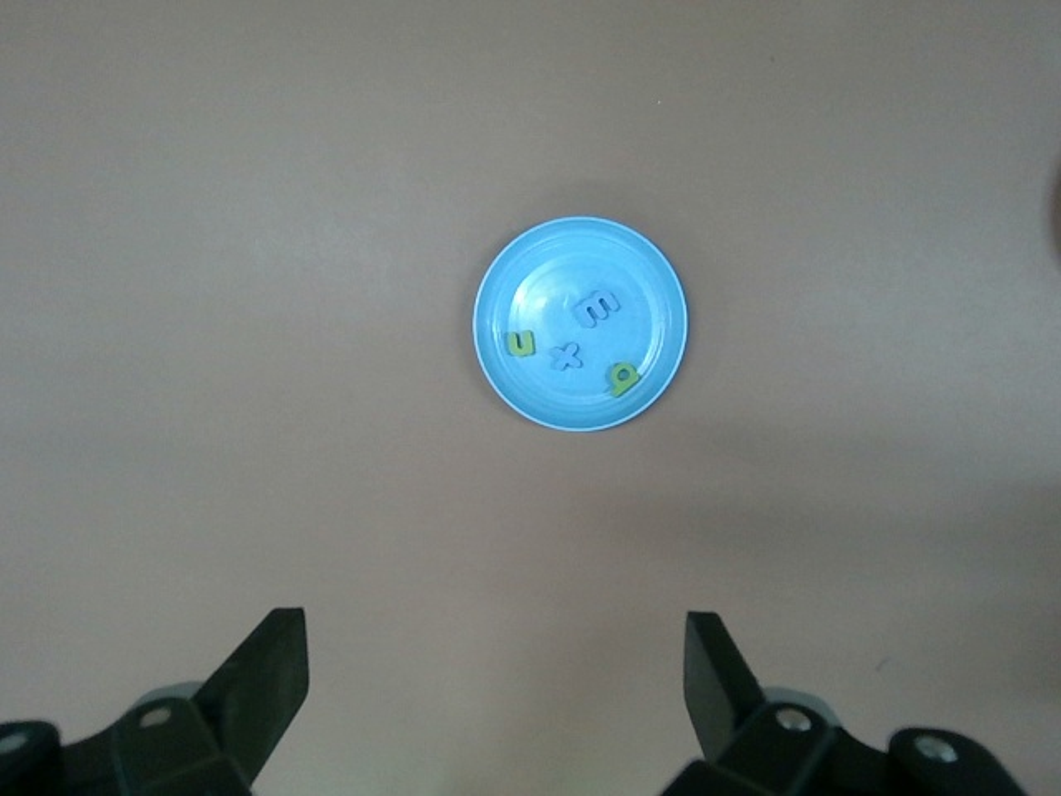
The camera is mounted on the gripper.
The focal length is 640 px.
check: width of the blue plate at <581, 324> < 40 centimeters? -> Yes.
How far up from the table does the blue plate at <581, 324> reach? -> ~2.0 centimeters.
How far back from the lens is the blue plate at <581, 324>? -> ~61.8 centimeters.
